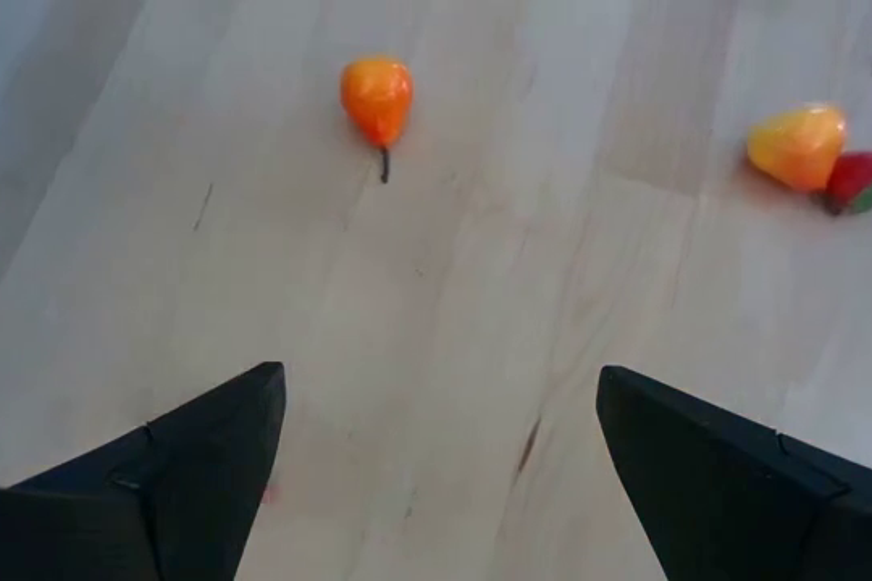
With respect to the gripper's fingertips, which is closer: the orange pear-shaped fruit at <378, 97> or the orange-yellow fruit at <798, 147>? the orange pear-shaped fruit
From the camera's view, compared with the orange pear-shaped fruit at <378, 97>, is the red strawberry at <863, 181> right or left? right
